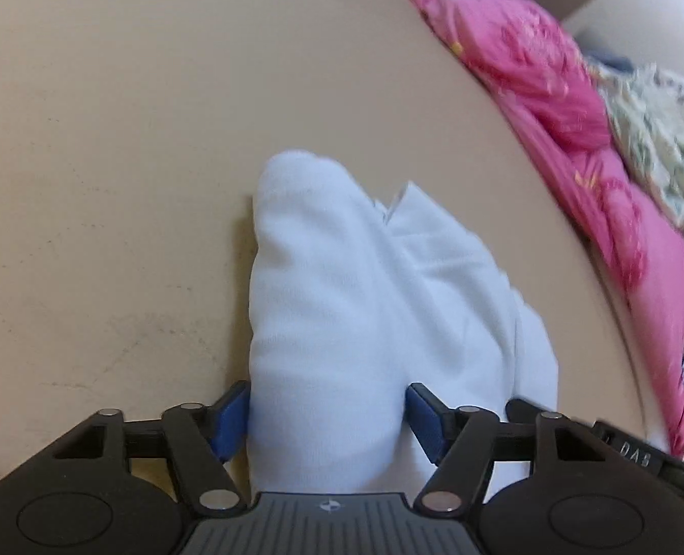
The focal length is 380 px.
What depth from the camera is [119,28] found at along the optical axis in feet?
0.597

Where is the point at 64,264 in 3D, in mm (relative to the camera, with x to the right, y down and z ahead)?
(-104, -6, 116)

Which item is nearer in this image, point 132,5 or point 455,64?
point 132,5

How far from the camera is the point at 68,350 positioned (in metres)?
0.105

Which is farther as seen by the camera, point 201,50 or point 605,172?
point 605,172

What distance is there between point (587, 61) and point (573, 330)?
1056 millimetres

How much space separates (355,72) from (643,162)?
34.06 inches

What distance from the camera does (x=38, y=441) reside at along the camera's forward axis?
0.288 feet

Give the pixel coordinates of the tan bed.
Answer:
[90, 137]

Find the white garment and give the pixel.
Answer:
(344, 305)

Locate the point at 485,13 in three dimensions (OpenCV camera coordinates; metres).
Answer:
(0.418, -0.774, 0.858)

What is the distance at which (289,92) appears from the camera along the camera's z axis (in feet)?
0.862

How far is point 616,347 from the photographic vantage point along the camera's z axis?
1.981ft

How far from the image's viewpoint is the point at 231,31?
10.25 inches

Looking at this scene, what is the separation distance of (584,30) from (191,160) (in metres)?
2.050

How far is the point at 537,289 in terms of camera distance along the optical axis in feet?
1.377

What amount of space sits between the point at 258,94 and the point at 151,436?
0.739 feet

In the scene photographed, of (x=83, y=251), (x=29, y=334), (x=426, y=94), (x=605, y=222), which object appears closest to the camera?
(x=29, y=334)

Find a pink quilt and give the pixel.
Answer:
[573,127]

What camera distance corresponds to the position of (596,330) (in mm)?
546
